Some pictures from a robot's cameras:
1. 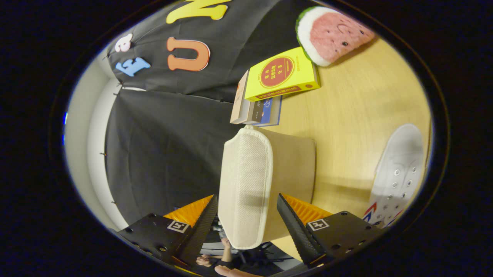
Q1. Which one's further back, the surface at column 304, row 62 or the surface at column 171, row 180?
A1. the surface at column 171, row 180

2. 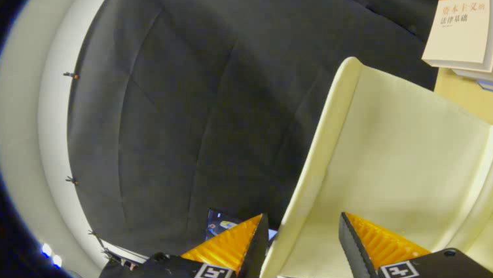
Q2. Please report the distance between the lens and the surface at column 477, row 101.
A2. 23.5 cm

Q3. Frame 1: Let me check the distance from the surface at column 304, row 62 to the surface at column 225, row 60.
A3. 46.7 cm

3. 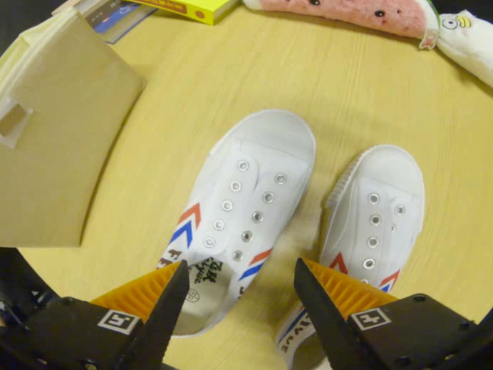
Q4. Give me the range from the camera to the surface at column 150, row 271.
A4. 20.6 cm

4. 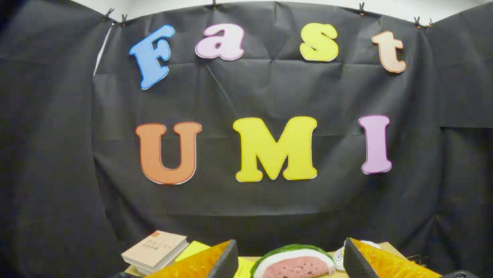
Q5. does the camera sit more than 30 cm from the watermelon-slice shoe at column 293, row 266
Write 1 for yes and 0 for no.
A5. 1

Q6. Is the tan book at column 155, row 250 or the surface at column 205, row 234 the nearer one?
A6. the tan book at column 155, row 250

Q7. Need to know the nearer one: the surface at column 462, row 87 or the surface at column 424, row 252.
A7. the surface at column 462, row 87

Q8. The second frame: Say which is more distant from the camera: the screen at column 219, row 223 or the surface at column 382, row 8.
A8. the screen at column 219, row 223

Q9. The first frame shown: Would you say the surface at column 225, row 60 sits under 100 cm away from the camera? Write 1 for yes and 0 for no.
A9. 1

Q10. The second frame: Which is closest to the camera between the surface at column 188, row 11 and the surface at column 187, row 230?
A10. the surface at column 188, row 11

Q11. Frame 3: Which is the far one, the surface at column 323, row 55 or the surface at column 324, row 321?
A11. the surface at column 323, row 55

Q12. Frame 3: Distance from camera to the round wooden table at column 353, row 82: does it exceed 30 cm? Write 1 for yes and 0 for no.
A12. 0

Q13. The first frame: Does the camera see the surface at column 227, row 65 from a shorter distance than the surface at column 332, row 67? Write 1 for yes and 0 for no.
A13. 0

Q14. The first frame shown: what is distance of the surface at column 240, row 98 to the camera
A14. 48.0 cm

